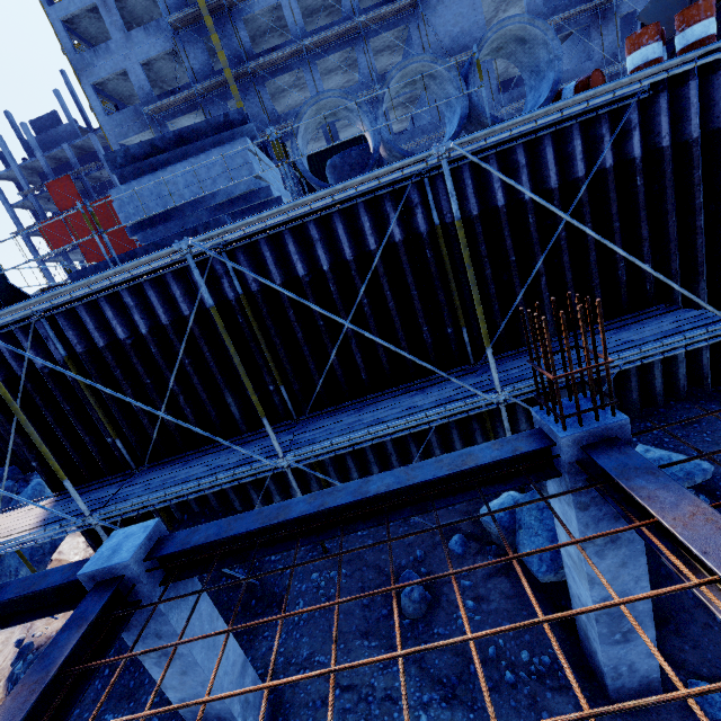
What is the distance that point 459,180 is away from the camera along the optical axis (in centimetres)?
669

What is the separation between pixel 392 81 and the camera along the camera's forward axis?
671cm

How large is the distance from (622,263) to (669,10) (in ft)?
34.0

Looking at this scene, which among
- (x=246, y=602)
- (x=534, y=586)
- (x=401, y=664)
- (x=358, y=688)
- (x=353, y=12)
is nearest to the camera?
(x=401, y=664)

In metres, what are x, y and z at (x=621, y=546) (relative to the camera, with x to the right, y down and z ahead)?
(2.63, 1.88, 3.63)

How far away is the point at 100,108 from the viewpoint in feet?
87.5

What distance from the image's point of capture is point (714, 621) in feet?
16.1

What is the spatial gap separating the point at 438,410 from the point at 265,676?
5058 mm

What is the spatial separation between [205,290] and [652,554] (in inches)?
307

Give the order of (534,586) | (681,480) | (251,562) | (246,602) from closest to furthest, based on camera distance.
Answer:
(251,562) → (534,586) → (681,480) → (246,602)

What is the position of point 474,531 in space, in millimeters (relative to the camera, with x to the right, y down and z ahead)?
(2067, 3085, 6516)

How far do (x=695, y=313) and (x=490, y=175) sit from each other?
446 centimetres

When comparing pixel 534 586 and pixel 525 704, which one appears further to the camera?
pixel 534 586

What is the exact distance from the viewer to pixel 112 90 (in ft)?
94.0

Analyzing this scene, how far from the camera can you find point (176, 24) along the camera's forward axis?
961 inches

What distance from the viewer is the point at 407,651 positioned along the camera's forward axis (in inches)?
89.0

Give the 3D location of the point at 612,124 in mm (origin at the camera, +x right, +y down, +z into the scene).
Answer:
(4523, -4240, 6477)

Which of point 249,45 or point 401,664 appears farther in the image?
point 249,45

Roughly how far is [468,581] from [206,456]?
567cm

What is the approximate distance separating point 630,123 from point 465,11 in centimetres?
2741

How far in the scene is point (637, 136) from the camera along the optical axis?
6414 millimetres

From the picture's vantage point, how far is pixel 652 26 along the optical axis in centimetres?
667

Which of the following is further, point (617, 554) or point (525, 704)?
point (525, 704)
